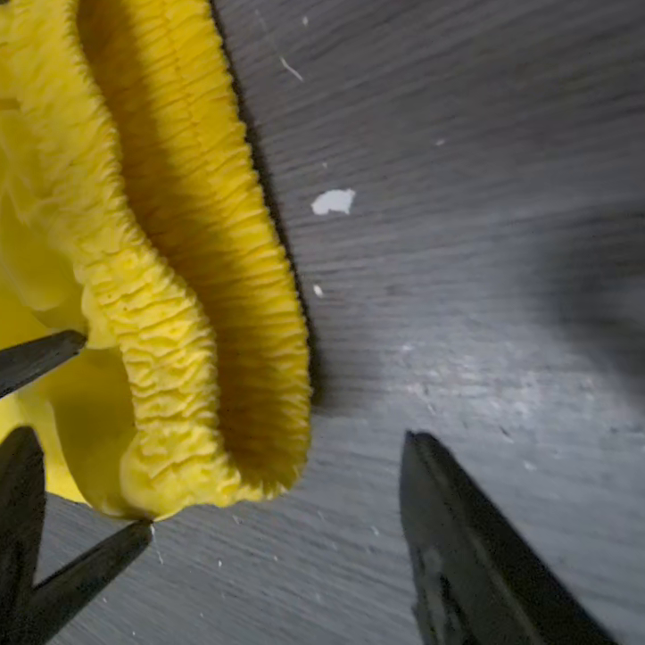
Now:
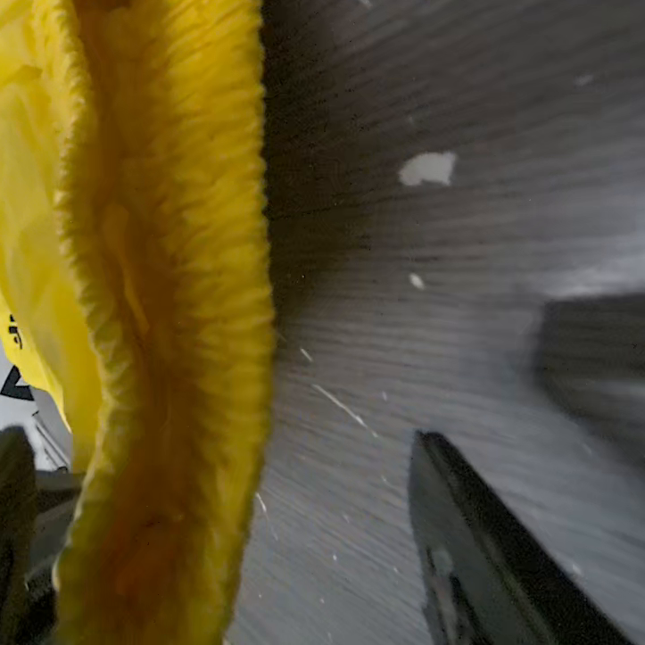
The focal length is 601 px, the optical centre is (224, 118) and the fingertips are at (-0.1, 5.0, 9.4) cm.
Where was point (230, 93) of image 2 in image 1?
[220, 133]
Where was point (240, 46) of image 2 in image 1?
[222, 99]
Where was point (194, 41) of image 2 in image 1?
[173, 92]
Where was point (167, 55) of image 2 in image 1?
[145, 101]
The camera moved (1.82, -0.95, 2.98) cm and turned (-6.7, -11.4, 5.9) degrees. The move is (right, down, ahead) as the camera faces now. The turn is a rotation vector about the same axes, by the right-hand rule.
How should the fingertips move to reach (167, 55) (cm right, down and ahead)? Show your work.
Match in image 1: (145, 101)
Lens distortion: small
With the camera's turn undone = (145, 101) rotated by (6.7, 11.4, -5.9) degrees = (260, 32)
Parallax in x = 260 − 167 = 93 px
Pixels from centre = 260 − 224 = 36 px
Depth = (focal length × move right − pixels from centre × move ahead) / parallax = (601 × 1.82 − 36 × 2.98) / 93 = (1093.82 − 107.28) / 93 = 986.54 / 93 = 10.6 cm
Right of the camera = (x − centre x) × depth / focal length = (167 − 224) × 10.6 / 601 = -1.0 cm
Down from the camera = (y − centre y) × depth / focal length = (55 − 118) × 10.6 / 601 = -1.1 cm
From the fingertips = (right, down, depth) − fingertips = (-1.0, -1.1, 10.6) − (-0.1, 5.0, 9.4) = (-0.9, -6.1, 1.2) cm
Would closing now pinch that exact spot? no
